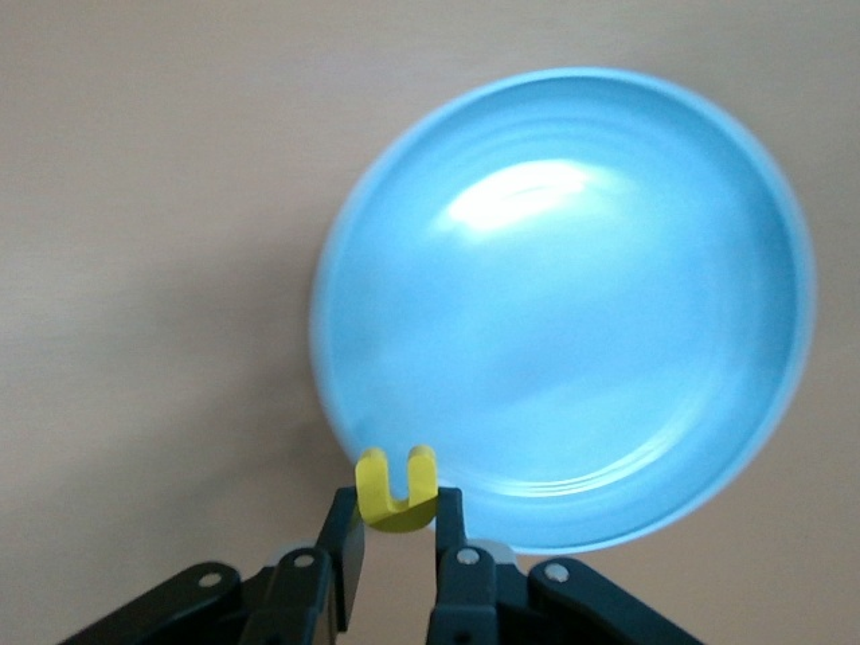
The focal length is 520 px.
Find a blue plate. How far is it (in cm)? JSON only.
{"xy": [562, 296], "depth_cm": 22.4}
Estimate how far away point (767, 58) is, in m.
0.211
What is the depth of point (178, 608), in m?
0.099
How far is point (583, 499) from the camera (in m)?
0.237
